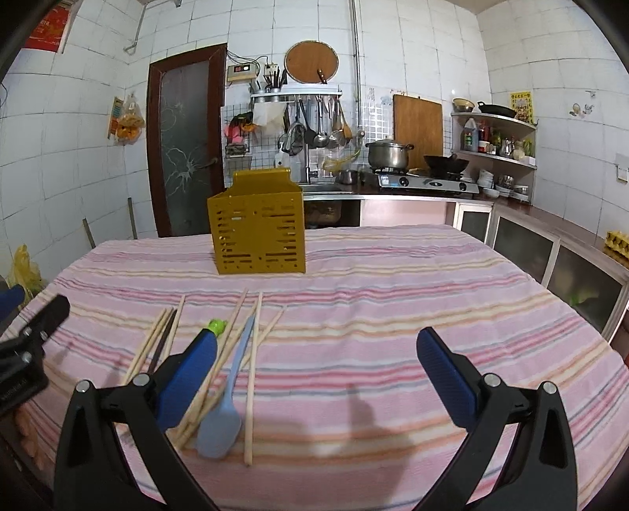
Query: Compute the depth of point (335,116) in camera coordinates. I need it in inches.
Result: 55.9 inches
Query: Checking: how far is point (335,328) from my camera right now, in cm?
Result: 26.3 centimetres
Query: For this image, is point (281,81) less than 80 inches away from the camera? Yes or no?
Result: Yes
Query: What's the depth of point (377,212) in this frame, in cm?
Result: 120.0 centimetres
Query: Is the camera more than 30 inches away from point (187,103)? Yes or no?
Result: Yes
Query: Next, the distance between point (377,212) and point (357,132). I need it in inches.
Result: 27.2 inches
